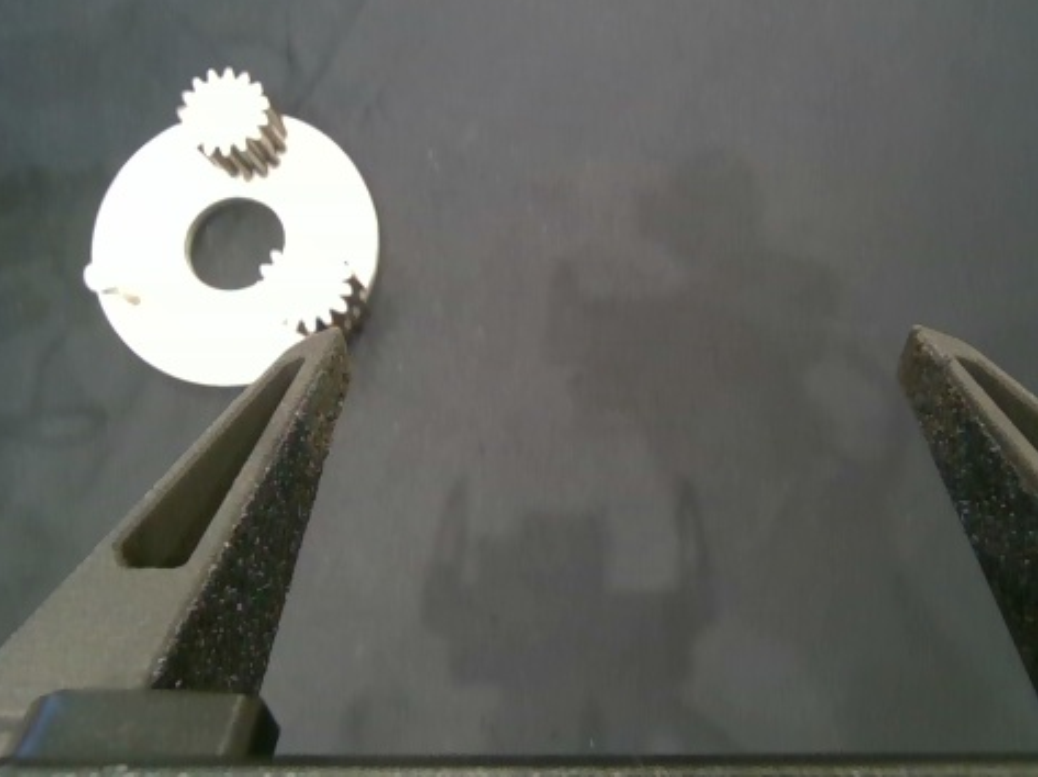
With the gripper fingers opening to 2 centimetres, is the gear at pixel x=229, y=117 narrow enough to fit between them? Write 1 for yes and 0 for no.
0
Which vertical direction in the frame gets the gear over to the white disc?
Down
